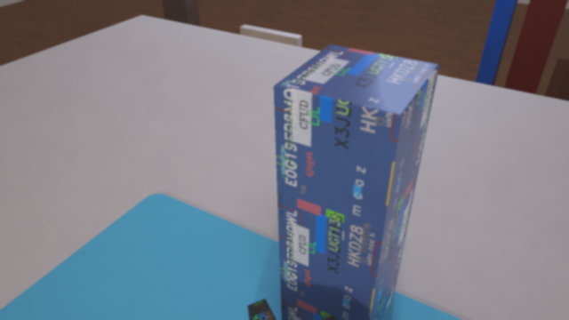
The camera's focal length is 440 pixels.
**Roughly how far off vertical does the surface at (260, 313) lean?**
about 90 deg

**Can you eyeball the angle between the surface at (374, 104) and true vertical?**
about 88 deg

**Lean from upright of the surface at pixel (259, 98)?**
about 90 deg

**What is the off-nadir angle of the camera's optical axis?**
about 55 deg

